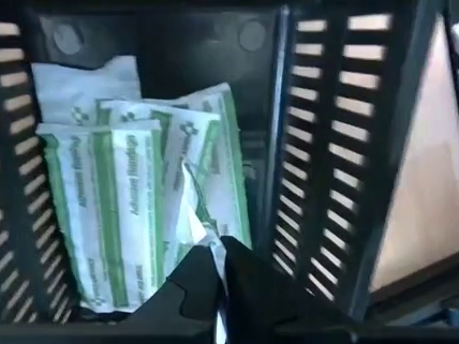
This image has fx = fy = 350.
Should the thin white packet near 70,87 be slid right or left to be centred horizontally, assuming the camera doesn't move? right
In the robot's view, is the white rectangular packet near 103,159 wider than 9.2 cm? nope
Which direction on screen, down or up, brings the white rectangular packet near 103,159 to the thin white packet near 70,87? up
